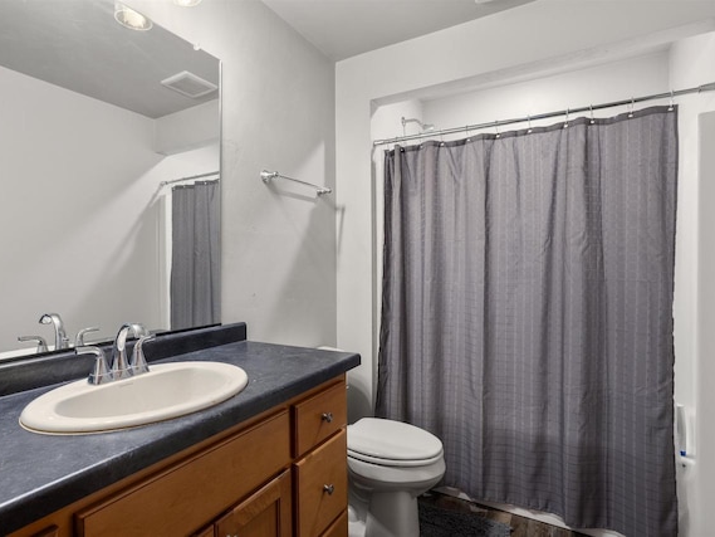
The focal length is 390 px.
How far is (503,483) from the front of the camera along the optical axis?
193 cm

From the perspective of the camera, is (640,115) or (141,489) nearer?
(141,489)

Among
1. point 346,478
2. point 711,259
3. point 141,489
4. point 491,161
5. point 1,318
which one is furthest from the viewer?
point 491,161

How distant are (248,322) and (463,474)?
1.35m

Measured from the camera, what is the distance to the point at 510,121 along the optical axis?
6.25ft

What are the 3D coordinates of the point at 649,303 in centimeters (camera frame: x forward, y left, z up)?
(167, -122, -15)

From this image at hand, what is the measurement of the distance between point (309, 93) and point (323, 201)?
0.59m

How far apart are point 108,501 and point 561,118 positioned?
3.01 metres

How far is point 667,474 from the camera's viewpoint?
5.33ft

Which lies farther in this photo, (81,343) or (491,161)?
(491,161)

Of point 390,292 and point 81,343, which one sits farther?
point 390,292

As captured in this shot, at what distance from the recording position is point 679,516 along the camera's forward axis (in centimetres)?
169

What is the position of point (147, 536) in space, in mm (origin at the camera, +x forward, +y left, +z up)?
(678, 375, -477)

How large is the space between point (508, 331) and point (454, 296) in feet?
1.01

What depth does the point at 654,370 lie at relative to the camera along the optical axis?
1.66 metres

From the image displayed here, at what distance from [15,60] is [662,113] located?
227 centimetres

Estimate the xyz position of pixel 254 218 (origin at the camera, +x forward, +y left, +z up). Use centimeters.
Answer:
(174, 47, 23)

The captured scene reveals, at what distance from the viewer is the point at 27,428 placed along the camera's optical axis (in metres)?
0.72

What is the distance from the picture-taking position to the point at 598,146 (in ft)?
5.84

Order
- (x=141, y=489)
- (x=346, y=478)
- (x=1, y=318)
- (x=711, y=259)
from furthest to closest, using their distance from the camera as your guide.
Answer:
(x=711, y=259) → (x=346, y=478) → (x=1, y=318) → (x=141, y=489)

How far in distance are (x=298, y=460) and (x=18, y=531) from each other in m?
0.65

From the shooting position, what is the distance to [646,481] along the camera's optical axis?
65.3 inches

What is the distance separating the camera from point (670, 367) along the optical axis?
1.64 meters
